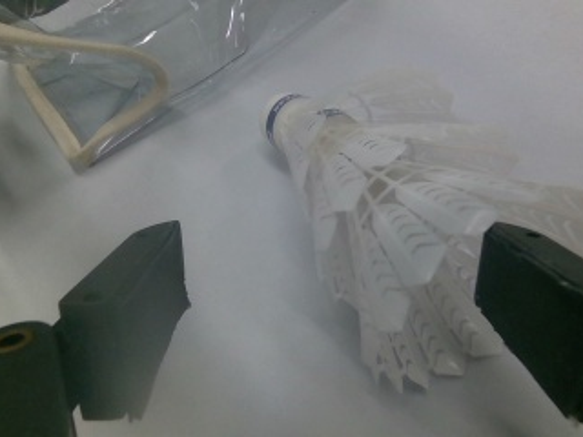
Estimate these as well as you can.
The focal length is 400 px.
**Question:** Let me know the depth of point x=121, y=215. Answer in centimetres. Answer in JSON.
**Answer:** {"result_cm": 18.9}

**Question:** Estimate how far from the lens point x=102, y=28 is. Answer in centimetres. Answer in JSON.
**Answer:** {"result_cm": 32.3}

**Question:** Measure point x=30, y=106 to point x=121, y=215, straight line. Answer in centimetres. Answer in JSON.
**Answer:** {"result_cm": 15.6}

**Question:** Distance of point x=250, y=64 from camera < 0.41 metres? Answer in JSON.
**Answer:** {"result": true}

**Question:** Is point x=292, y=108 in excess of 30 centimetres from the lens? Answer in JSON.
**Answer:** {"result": false}

